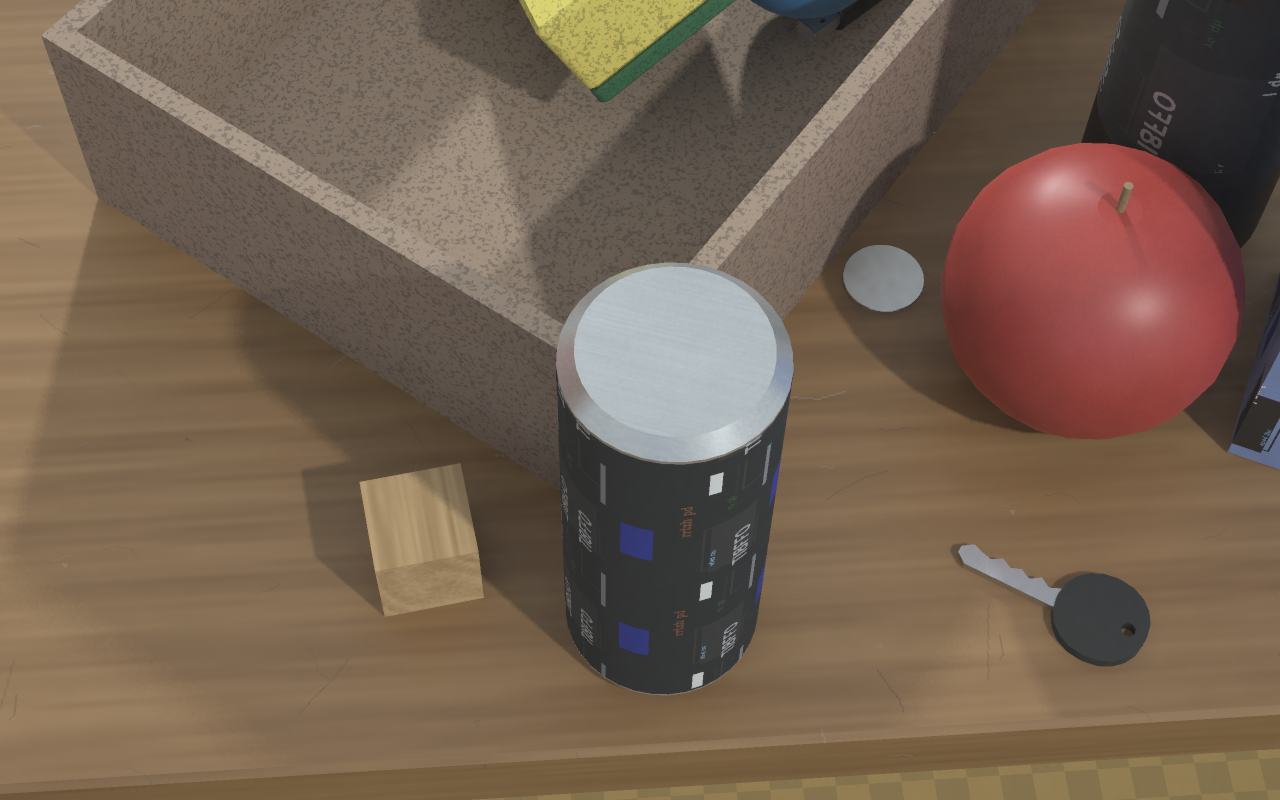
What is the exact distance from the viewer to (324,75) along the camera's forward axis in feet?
2.155

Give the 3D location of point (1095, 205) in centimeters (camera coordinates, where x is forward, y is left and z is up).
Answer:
(54.0, -12.2, 5.2)

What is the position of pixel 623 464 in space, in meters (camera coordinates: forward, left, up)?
(0.442, 0.004, -0.014)

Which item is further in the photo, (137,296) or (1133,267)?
(137,296)

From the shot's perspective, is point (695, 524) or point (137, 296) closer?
point (695, 524)

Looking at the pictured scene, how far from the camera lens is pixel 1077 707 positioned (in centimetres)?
54.8

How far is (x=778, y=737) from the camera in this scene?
1.779ft

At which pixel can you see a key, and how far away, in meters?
(1077, 608), 0.559 meters

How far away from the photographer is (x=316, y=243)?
55.9 centimetres

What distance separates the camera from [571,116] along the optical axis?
25.57 inches

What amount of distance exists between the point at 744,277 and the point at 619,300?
4.26 inches

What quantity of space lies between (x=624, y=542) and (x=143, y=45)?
0.237 m

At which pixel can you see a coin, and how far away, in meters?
[883, 279], 0.619 meters

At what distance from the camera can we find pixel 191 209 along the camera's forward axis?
59.5cm

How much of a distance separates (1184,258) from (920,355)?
3.77 inches

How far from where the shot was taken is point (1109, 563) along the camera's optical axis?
0.571m

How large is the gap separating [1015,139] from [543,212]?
0.155m

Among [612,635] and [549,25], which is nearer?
[612,635]

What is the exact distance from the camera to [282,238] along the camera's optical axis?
0.570 m
